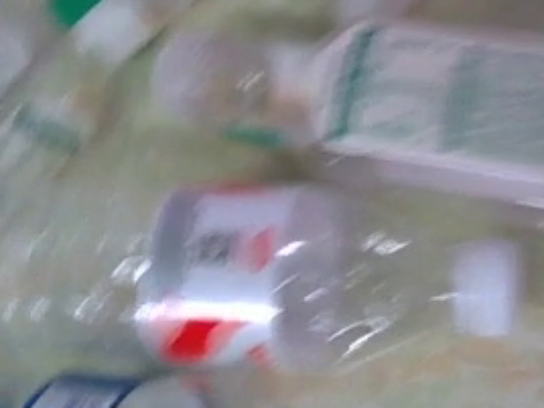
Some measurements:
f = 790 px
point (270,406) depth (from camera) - 31.4cm.
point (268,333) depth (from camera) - 25.8cm.
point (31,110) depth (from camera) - 37.8cm.
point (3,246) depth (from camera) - 38.5cm.
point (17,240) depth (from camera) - 38.3cm.
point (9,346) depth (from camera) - 37.1cm.
